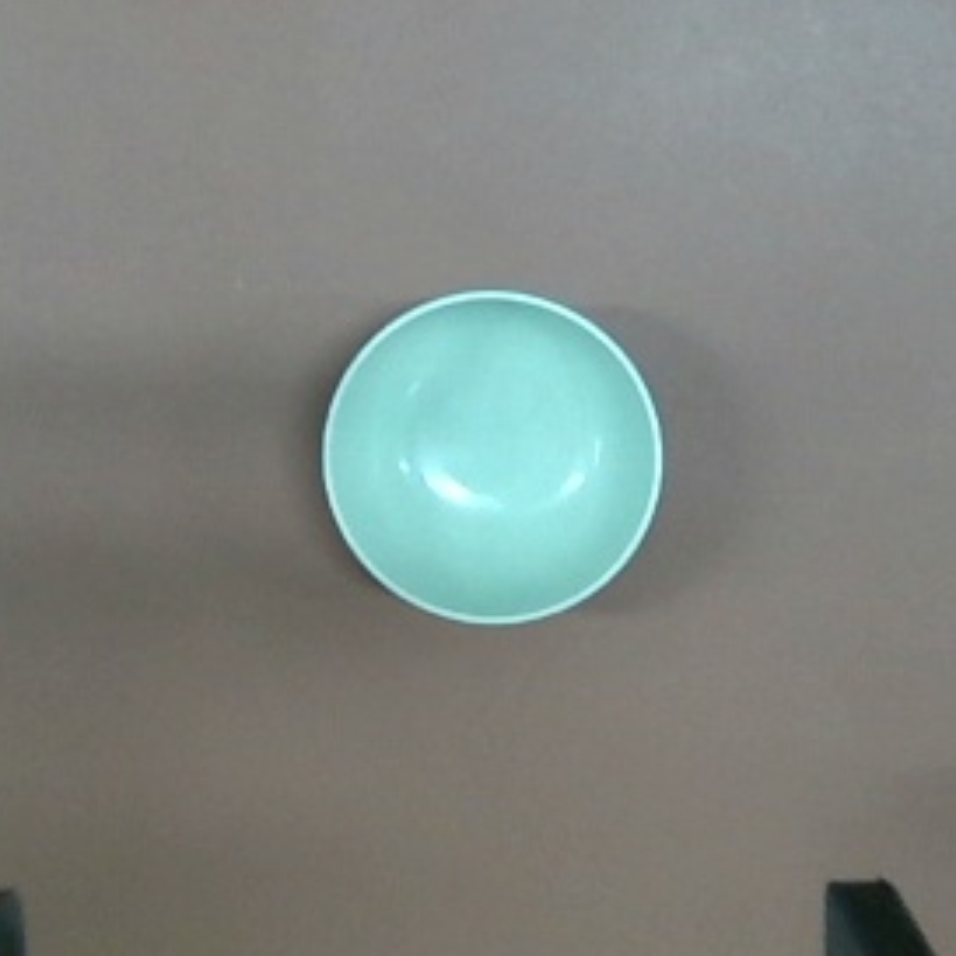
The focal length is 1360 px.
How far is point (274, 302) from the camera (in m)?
0.585
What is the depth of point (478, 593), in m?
0.574
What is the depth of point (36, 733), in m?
0.619
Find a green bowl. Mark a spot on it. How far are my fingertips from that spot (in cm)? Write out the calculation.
Where the fingertips would meet: pixel (430, 901), depth ≈ 16.4 cm
Green bowl: pixel (492, 428), depth ≈ 57.8 cm
Forward = object depth - fingertip depth = 57.8 - 16.4 = 41.4 cm
Right of the fingertips ≈ -0.1 cm
Down from the fingertips ≈ -5.1 cm
Total distance = √(forward² + right² + down²) = √(41.4² + (-0.1)² + (-5.1)²) = 41.7 cm
